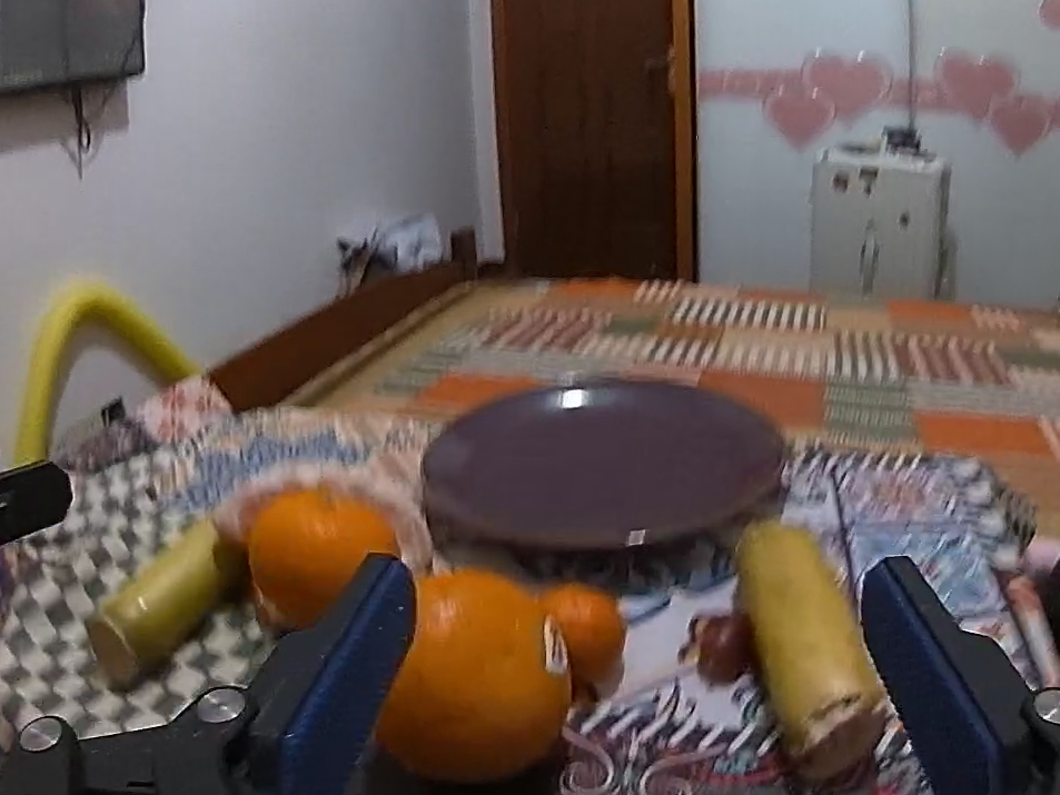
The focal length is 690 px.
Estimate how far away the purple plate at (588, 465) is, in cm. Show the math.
Actual size ≈ 18.9 cm
Opposite edges: (423, 465), (782, 465)
Apparent size = 782 - 423 = 359 px
Depth = focal length · actual size / apparent size = 690 · 18.9 / 359 = 36.3 cm
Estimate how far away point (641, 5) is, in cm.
249.0
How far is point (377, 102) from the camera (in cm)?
210.2
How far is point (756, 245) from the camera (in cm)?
220.7
